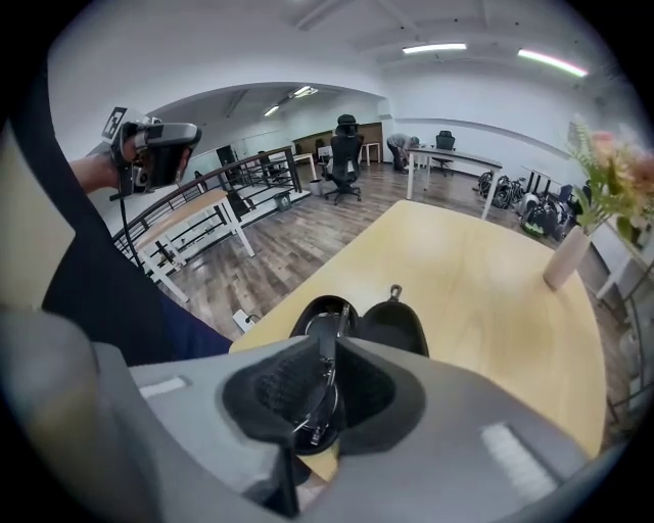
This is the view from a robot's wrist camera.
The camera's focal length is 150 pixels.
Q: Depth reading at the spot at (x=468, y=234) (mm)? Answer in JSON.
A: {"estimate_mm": 316}
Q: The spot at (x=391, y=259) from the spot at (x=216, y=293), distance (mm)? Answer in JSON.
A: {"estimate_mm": 1696}
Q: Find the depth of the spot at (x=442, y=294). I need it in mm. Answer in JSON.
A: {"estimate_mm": 219}
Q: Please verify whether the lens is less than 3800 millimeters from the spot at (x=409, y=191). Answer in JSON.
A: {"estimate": true}
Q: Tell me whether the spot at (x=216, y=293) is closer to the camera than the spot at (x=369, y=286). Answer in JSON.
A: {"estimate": false}
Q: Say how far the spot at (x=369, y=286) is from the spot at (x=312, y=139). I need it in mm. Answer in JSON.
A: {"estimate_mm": 7222}
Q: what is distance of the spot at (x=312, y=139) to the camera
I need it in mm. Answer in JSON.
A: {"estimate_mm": 5395}
